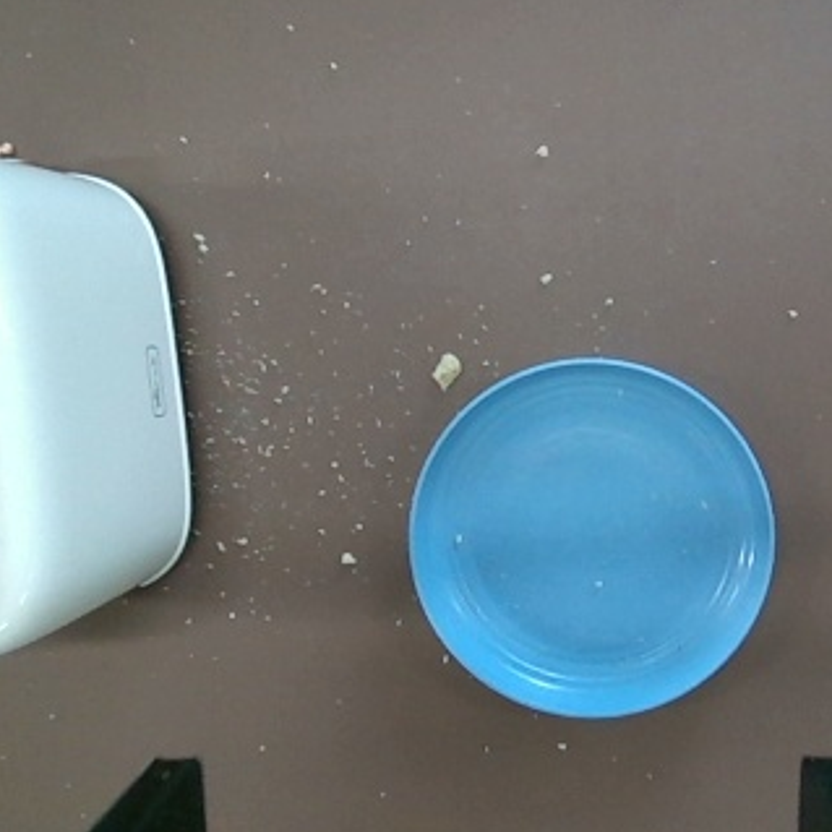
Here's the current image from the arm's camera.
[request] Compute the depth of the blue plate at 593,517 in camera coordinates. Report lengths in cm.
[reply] 56.3
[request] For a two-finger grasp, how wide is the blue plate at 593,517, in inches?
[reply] 7.8
